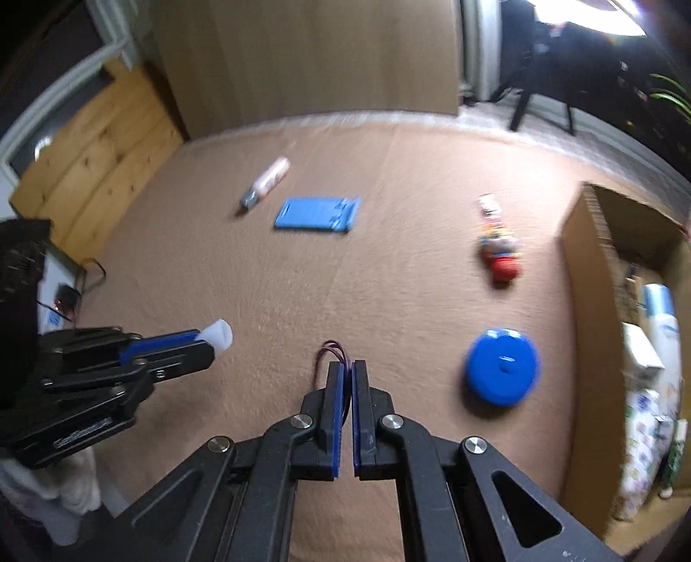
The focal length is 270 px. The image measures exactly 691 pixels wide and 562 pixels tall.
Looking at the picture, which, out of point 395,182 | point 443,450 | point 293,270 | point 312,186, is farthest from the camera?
point 312,186

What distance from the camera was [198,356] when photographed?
0.452 ft

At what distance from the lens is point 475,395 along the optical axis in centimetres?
14.8

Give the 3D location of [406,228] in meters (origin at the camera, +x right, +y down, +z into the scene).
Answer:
(0.050, -0.060, 0.216)

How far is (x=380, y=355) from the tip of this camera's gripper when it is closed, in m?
0.049

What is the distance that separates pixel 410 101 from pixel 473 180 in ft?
0.619

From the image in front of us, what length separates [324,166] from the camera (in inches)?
10.94

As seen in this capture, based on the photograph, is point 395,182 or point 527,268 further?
point 395,182

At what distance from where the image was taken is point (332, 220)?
9.08 inches

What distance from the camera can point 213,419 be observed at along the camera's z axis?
0.174m

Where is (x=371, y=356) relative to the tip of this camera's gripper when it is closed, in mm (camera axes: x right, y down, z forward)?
(15, 1, 45)

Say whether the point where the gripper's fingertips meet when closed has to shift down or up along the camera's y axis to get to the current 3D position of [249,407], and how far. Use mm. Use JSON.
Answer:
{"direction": "down", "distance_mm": 41}

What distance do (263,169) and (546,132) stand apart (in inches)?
16.68

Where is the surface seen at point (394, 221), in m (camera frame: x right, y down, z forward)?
(0.041, -0.067, 0.221)

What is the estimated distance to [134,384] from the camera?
0.301ft

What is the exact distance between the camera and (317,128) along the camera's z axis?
1.081ft

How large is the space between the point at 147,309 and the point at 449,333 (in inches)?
12.06

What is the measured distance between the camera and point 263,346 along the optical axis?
0.636 ft

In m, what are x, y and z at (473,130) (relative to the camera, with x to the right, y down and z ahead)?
(0.169, -0.225, 0.273)

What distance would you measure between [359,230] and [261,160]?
20.6 centimetres

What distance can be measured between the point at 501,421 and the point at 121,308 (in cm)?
41.8

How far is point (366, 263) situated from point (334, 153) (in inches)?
6.69

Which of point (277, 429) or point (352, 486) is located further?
point (352, 486)

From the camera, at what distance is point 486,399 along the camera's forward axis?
137mm

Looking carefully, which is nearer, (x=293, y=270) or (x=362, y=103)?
(x=293, y=270)

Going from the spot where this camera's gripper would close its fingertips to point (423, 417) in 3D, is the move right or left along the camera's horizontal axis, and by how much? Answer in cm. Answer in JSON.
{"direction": "right", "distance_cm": 4.7}

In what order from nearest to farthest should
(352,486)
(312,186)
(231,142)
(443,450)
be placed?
(443,450) → (352,486) → (312,186) → (231,142)
